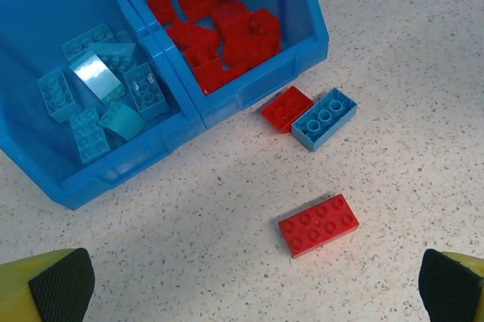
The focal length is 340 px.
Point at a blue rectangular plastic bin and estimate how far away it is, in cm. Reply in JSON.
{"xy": [21, 23], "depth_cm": 38.5}
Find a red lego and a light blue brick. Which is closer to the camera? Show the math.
Red lego: at (323, 222), depth ≈ 29.8 cm
Light blue brick: at (327, 116), depth ≈ 35.0 cm
Comparison: 29.8 < 35.0
Answer: red lego
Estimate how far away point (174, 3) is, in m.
0.467
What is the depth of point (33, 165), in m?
0.283
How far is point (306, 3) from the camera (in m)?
0.321
